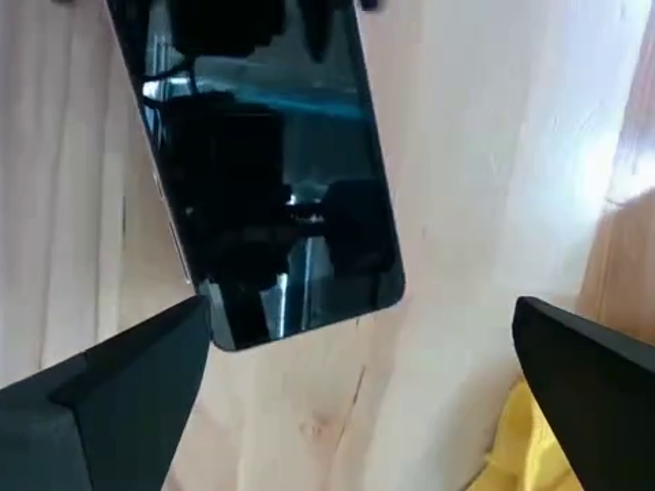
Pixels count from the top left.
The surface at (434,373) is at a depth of 184 mm.
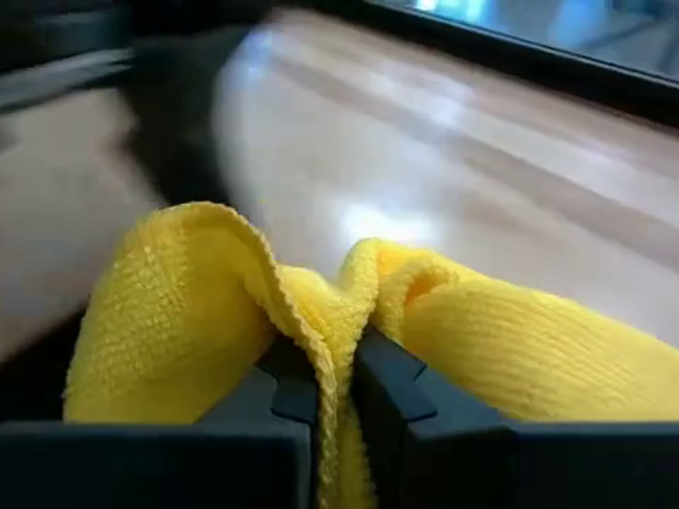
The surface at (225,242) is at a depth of 97 mm.
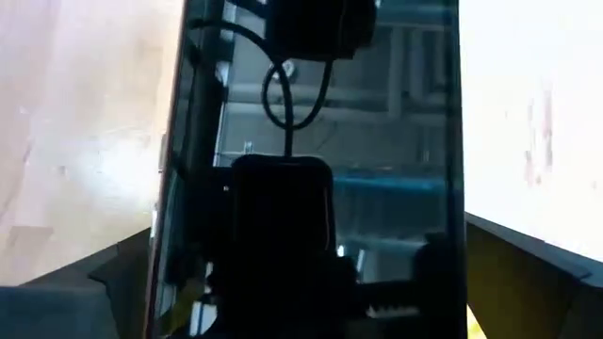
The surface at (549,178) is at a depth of 229 mm.
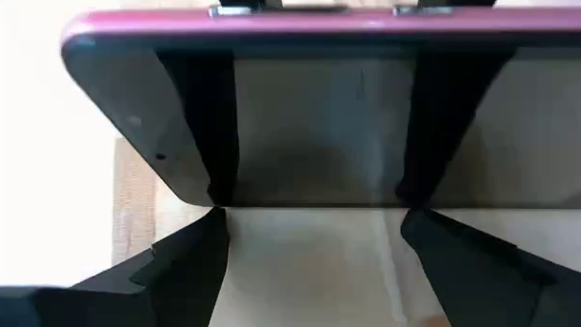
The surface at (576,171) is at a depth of 82 mm.
